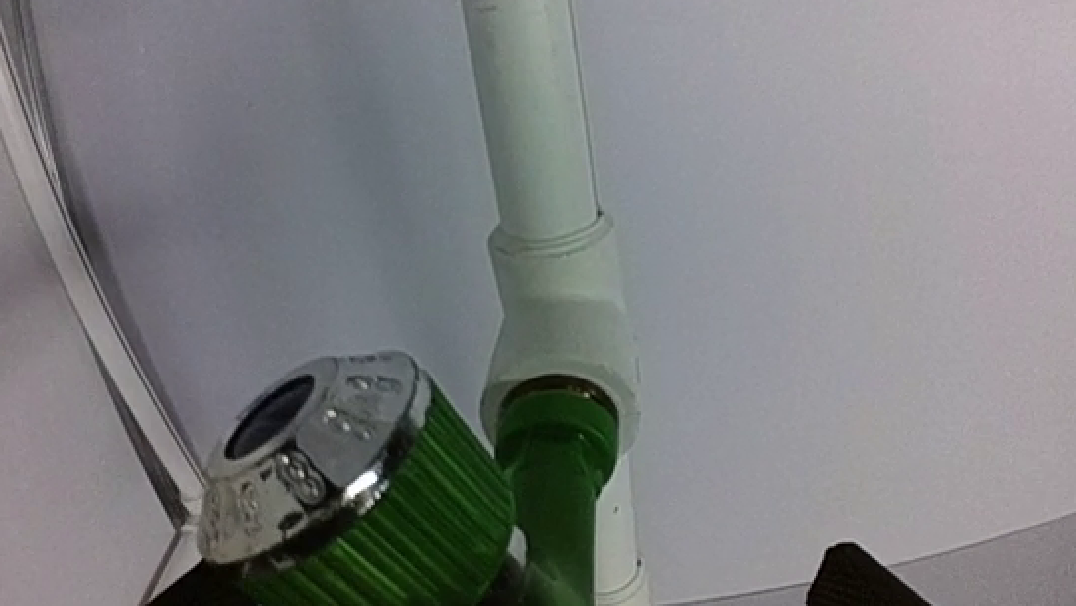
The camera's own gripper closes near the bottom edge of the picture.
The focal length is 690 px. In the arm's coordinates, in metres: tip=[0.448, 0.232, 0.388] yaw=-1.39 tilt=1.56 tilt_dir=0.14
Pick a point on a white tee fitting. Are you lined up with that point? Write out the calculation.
White tee fitting: at (560, 314)
Where the gripper would land if lowered vertically: (550, 589)
Gap right in the image ≈ 0.001 m
Gap up in the image ≈ 0.074 m
Image right, in the arm's axes = (cos(yaw), sin(yaw)) = (cos(-1.39), sin(-1.39)) = (0.180, -0.984)
Image up, in the arm's axes = (-sin(yaw), cos(yaw)) = (0.984, 0.180)
Move = gap right × image right + gap up × image up = 0.001 × (0.180, -0.984) + 0.074 × (0.984, 0.180) = (0.073, 0.012) m
Target = tip + move = (0.448, 0.232) + (0.073, 0.012) = (0.521, 0.244) m
Distance to move = √(0.073² + 0.012²) = 0.074 m
Lined up (within 0.02 m)? 0.074 ≥ 0.02, so no
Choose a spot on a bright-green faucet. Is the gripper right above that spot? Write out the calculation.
Bright-green faucet: at (411, 543)
Where the gripper would land if lowered vertically: (550, 589)
Gap right in the image ≈ -0.026 m
Gap up in the image ≈ -0.008 m, after correcting for the viewing angle (in raw pixels, the point is above the landing spot)
Image right, in the arm's axes = (cos(yaw), sin(yaw)) = (cos(-1.39), sin(-1.39)) = (0.180, -0.984)
Image up, in the arm's axes = (-sin(yaw), cos(yaw)) = (0.984, 0.180)
Move = gap right × image right + gap up × image up = -0.026 × (0.180, -0.984) + (-0.008) × (0.984, 0.180) = (-0.013, 0.024) m
Target = tip + move = (0.448, 0.232) + (-0.013, 0.024) = (0.435, 0.256) m
Distance to move = √((-0.013)² + 0.024²) = 0.027 m
Lined up (within 0.02 m)? 0.027 ≥ 0.02, so no
